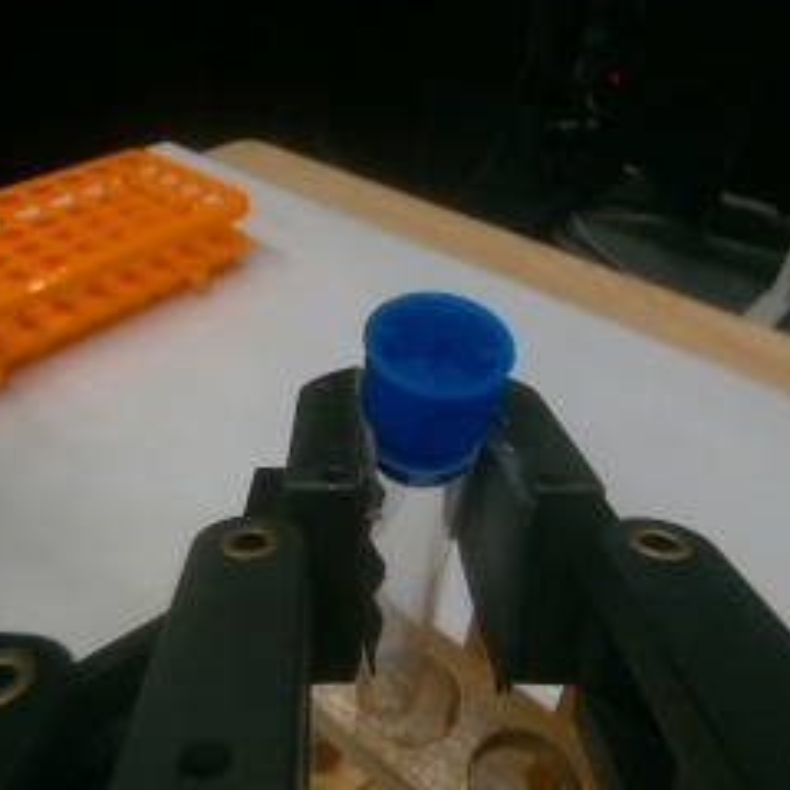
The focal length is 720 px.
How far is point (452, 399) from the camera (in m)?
0.07
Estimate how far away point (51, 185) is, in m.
0.46
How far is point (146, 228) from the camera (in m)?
0.42
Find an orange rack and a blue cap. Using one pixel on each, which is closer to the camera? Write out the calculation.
Orange rack: pixel (11, 271), depth ≈ 37.6 cm
Blue cap: pixel (442, 350), depth ≈ 7.8 cm
Compare the depths: 7.8 < 37.6
Closer to the camera: blue cap
